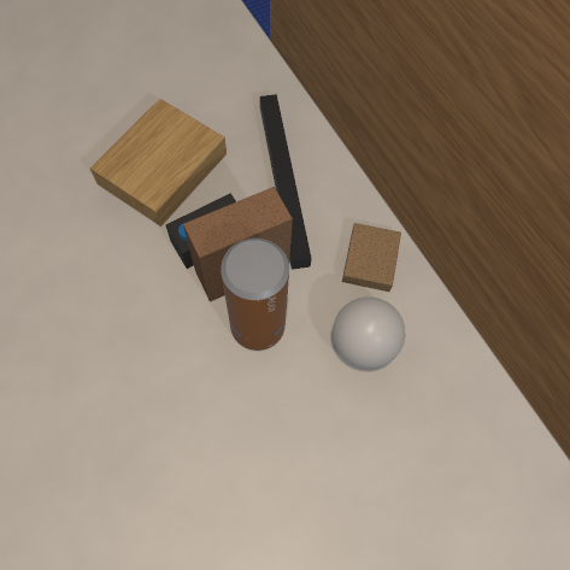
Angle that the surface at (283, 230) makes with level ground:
90 degrees
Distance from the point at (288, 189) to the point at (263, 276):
19 centimeters
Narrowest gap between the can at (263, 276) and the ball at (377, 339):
4 centimeters
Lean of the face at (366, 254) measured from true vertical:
90 degrees
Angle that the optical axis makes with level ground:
66 degrees
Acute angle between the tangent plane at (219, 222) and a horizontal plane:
0 degrees
